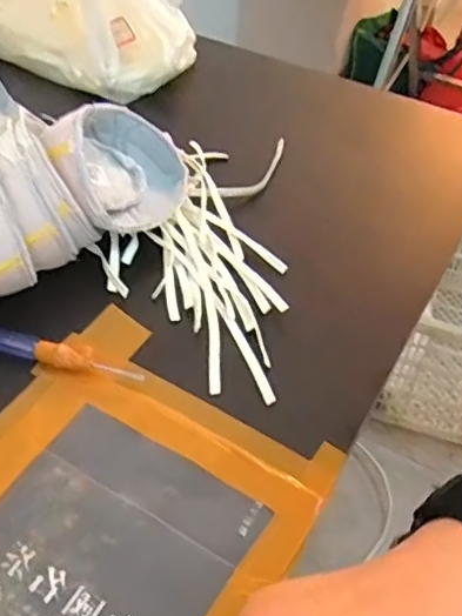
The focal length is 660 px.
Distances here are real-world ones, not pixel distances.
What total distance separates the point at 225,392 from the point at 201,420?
0.03 metres

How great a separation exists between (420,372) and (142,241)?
0.81m

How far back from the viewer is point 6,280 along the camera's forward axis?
1.494 feet

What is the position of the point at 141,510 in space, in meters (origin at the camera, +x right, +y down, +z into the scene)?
(-0.052, 0.118, 0.389)

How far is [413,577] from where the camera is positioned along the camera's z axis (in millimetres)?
226

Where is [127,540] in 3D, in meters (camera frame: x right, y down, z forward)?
(-0.058, 0.131, 0.377)

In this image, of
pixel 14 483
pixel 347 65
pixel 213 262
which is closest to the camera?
pixel 14 483

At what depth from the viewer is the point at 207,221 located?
0.54 m

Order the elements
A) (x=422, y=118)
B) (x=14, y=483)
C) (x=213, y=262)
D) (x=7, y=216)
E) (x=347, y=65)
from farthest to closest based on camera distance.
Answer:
(x=347, y=65)
(x=422, y=118)
(x=213, y=262)
(x=7, y=216)
(x=14, y=483)

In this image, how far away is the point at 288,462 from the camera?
0.41 meters

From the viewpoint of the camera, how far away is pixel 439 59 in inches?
76.68

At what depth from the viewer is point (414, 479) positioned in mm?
1218

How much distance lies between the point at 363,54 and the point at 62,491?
6.243ft

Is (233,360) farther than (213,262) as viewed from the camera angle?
No

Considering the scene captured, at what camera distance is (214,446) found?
1.369 feet

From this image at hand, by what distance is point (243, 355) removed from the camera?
1.532 ft

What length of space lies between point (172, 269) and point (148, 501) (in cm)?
18.8

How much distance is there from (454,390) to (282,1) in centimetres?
93.7

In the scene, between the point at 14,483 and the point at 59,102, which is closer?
the point at 14,483

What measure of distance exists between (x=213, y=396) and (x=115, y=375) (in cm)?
6.7

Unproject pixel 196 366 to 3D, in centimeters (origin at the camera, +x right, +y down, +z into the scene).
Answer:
(-2.3, 4.0, 45.4)

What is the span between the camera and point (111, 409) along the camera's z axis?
1.425 ft
